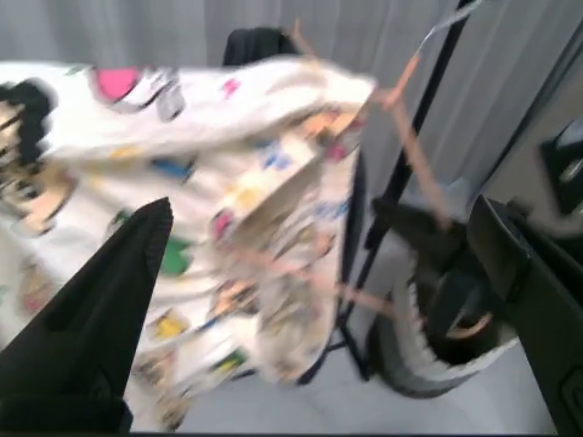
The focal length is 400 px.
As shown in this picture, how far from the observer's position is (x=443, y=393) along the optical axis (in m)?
1.201

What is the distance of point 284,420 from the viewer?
118.3cm

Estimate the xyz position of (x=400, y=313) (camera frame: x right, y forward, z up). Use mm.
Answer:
(291, 1050, -255)

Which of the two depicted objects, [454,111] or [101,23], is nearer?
[101,23]

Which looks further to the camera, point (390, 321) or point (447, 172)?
point (447, 172)

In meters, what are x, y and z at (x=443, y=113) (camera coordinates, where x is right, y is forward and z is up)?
(0.640, 1.647, 0.441)

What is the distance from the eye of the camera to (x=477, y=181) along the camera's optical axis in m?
2.089

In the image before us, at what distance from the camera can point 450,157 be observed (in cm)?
190.7

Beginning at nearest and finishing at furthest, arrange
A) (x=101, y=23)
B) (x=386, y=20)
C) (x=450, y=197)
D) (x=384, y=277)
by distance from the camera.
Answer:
(x=101, y=23), (x=386, y=20), (x=384, y=277), (x=450, y=197)

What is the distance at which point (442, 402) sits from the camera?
127.6cm

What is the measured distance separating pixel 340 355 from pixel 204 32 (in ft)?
3.647

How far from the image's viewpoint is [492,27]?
1.401 m

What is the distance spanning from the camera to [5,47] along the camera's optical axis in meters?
1.009

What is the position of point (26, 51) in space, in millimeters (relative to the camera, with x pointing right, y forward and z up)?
(-704, 1025, 444)

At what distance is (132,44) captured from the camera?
3.594 ft

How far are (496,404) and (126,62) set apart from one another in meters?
1.582

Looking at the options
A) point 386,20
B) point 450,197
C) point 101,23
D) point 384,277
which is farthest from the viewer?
point 450,197

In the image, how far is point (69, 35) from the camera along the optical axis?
1030 millimetres

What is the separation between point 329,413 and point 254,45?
107.7 cm

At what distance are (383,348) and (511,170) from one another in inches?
42.26

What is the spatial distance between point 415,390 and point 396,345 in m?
0.173

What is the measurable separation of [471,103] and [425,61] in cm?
43.8

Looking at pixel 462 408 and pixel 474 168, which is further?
pixel 474 168
